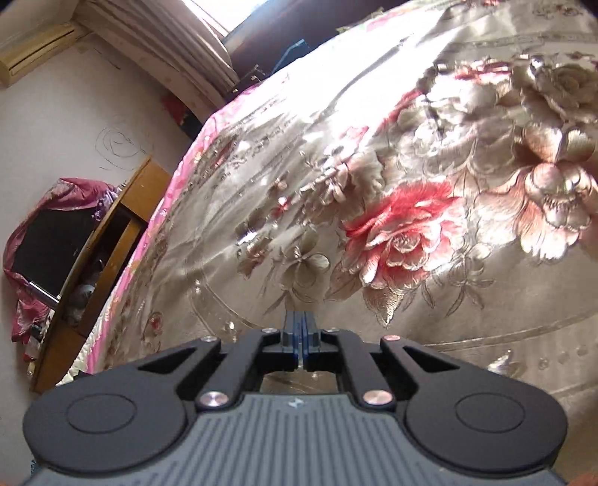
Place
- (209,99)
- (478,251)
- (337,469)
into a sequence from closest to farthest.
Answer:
(337,469) → (478,251) → (209,99)

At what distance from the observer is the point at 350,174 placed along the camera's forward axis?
0.763 ft

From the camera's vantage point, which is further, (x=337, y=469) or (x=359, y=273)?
(x=359, y=273)

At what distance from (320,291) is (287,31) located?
1.972m

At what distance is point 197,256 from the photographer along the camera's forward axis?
37.0 centimetres

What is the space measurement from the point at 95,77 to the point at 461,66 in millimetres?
2564

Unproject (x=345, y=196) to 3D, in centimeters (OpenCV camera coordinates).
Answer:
(4.1, -4.6, 22.6)

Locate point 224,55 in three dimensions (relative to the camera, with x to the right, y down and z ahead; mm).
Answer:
(-538, -1491, 1680)

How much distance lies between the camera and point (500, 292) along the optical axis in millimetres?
112

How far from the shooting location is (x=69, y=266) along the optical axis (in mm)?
1165

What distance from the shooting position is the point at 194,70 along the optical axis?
1.722 m

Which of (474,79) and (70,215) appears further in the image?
(70,215)

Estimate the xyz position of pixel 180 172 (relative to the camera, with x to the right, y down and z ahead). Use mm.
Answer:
(-439, -304, 968)

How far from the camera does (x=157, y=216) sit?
2.719 ft

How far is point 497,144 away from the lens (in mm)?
152

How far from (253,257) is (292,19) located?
1910 millimetres

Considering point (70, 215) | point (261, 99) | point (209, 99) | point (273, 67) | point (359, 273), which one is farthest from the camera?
point (209, 99)

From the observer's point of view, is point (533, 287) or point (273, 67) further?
point (273, 67)

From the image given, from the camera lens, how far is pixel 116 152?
1.666m

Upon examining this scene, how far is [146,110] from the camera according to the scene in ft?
6.228

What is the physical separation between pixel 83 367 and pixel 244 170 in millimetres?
697

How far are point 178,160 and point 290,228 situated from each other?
2.192m

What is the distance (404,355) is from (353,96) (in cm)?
37.8
